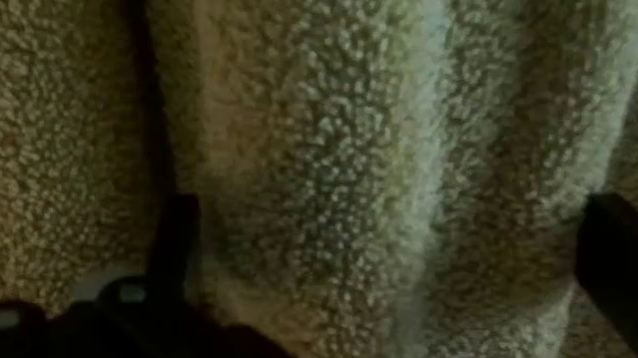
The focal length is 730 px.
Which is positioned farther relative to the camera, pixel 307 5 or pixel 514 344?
pixel 514 344

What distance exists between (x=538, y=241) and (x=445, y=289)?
2.1cm

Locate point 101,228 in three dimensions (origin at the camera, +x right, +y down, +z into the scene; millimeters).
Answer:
(-48, 11, 159)

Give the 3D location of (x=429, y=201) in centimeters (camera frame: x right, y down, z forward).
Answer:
(2.2, 0.4, 14.9)

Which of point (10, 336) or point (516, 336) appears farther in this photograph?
point (516, 336)

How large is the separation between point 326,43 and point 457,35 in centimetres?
2.6

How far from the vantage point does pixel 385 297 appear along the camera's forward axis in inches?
5.91

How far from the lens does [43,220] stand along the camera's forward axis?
0.155 meters

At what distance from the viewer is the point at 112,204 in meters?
0.158

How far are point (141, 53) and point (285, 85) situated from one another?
0.041 metres

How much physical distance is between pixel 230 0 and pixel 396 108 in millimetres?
35

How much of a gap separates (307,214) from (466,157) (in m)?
0.034

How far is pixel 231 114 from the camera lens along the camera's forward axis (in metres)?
0.135

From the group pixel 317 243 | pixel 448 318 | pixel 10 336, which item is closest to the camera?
pixel 10 336

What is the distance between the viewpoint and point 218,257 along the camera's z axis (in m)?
0.150

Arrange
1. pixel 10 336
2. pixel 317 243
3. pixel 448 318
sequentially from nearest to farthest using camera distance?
pixel 10 336 < pixel 317 243 < pixel 448 318

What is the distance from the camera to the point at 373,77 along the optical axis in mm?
128

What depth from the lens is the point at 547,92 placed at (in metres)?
0.142

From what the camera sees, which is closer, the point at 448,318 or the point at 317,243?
the point at 317,243

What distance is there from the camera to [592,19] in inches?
5.33

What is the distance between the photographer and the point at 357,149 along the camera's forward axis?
0.134 metres

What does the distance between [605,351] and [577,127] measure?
0.219 feet

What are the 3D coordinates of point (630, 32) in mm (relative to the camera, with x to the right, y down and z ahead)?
(57, -27, 138)
